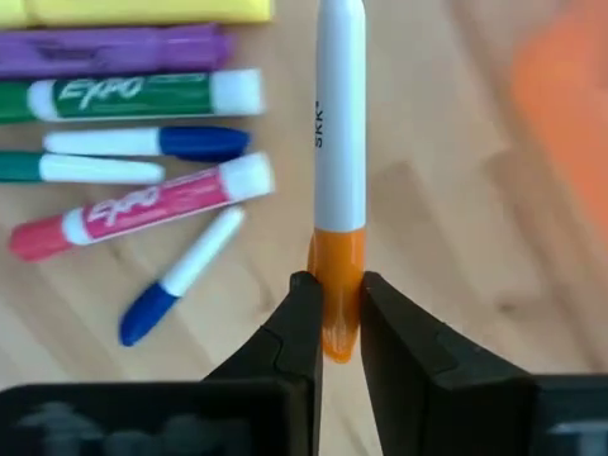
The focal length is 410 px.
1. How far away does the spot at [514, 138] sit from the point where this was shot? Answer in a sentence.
I'd say 19.0 cm.
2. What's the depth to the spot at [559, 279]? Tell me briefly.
Close to 20.6 cm.
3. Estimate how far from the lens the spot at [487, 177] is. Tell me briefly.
Around 19.4 cm.
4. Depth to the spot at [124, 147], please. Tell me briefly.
Somewhere near 18.1 cm.
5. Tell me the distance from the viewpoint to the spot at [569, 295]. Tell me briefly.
Depth: 20.8 cm.
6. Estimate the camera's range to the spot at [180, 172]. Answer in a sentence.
That's 19.4 cm.
